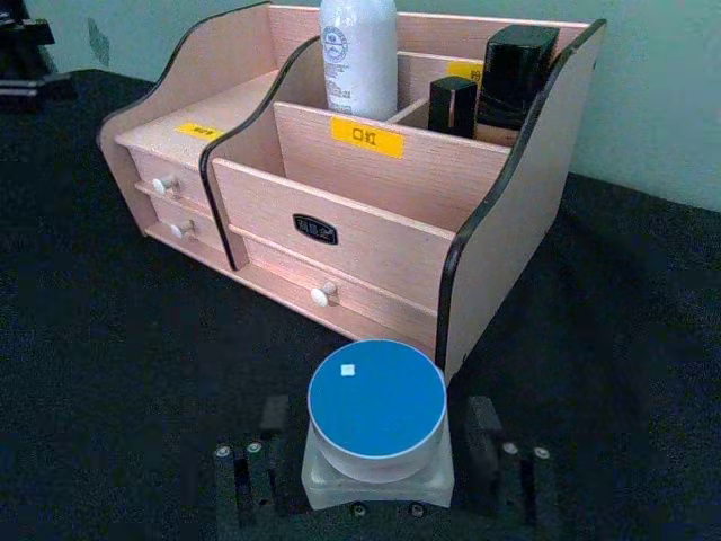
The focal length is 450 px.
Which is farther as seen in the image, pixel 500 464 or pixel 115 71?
pixel 115 71

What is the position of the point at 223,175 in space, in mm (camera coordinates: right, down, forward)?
(-79, -56, 262)

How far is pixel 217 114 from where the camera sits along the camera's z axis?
1.110 ft

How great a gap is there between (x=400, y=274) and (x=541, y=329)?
0.10 metres

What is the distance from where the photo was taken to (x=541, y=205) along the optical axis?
0.28 meters

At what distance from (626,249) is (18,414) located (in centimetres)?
39.1

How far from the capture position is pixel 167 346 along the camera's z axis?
0.27 metres

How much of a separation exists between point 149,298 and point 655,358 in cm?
31.5

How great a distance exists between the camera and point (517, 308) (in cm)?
27.6

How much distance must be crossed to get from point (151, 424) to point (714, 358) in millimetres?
302

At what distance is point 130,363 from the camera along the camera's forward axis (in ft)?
0.87

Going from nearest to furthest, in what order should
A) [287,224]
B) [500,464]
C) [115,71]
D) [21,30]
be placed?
[500,464] → [287,224] → [21,30] → [115,71]

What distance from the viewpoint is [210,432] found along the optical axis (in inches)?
8.91

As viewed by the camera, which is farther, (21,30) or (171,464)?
(21,30)

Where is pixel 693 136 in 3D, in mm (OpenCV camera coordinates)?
(253, -101, 332)

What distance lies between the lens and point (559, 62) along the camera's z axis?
210 millimetres

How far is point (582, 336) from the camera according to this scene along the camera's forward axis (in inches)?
10.02

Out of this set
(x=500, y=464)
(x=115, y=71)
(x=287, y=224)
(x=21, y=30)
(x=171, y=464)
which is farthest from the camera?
(x=115, y=71)

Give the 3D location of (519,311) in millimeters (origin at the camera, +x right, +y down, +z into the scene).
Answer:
(100, 25, 274)

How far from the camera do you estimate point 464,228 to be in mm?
182

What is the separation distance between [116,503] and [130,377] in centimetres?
7.4

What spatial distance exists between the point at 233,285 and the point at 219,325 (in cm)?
3.7
